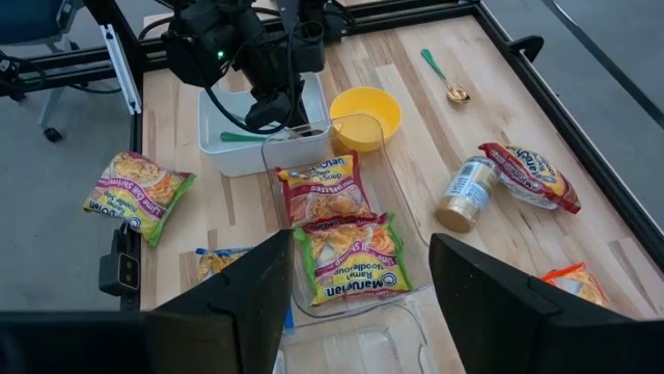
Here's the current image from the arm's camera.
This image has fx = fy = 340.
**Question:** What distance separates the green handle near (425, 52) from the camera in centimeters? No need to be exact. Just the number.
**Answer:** 70

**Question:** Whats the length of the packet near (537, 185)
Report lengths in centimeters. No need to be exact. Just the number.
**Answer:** 15

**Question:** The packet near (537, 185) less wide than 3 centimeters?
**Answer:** No.

